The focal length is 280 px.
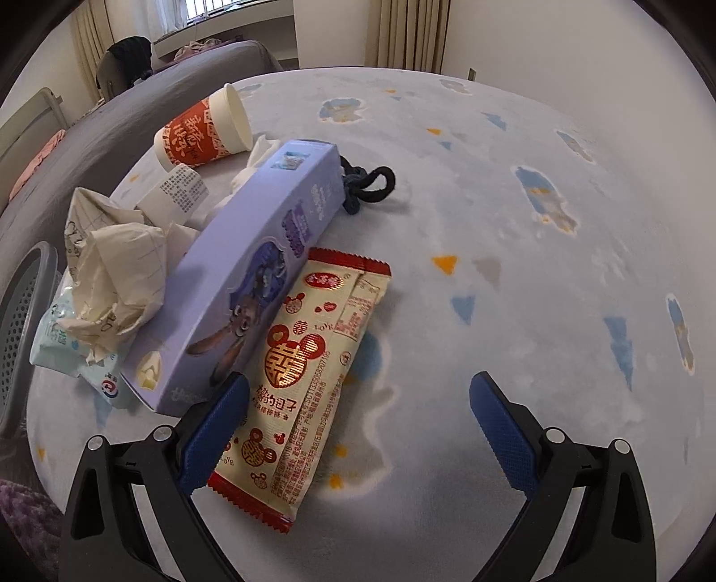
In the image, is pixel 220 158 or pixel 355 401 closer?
pixel 355 401

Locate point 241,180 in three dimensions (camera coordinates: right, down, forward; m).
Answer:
(-0.078, -0.083, 0.157)

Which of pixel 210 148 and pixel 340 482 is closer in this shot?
pixel 340 482

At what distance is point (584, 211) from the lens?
18.8 cm

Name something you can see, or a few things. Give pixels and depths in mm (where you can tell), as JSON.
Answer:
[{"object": "pale blue wet-wipe pack", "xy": [75, 353]}, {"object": "pale blue patterned fleece tabletop", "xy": [514, 278], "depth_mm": 150}, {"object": "crumpled lined paper ball", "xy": [111, 269]}, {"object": "long lilac cardboard box", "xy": [250, 286], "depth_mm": 110}]

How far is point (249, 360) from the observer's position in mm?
124

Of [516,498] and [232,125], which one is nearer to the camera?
[516,498]

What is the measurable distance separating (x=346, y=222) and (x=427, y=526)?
174 millimetres

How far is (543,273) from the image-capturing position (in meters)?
0.152

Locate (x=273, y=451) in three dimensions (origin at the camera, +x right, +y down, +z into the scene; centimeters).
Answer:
(-3.5, 6.0, 9.8)

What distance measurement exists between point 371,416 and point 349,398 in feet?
0.043

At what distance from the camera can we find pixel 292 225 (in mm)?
124

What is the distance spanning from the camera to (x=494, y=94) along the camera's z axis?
12.94 inches

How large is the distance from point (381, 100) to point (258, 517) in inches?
15.75

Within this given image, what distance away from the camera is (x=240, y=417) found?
0.098m

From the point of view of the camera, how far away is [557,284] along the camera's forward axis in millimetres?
149

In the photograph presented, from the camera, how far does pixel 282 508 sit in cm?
8.9

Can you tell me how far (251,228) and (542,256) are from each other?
0.180 m
